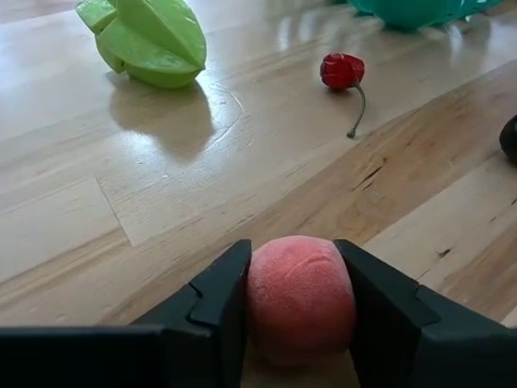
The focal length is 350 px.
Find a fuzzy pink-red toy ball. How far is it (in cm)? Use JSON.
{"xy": [301, 293], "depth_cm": 8.0}
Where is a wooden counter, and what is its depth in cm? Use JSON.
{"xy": [81, 205], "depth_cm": 13.3}
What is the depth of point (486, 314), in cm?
10.8
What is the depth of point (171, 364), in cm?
3.7
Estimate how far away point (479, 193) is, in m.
0.141
